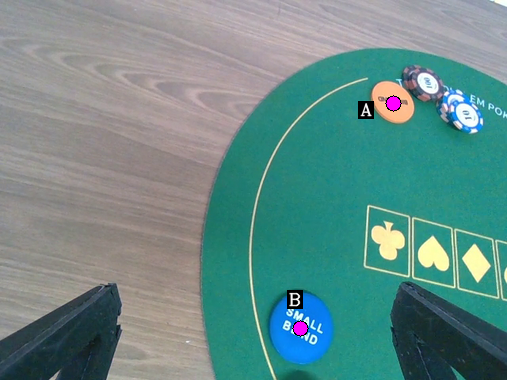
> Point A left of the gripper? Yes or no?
No
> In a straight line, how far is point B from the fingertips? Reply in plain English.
About 5.8 in from point B.
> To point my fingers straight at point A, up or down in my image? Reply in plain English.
Go up to aim at point A.
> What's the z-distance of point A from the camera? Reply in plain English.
Point A sits about 12.5 in away.
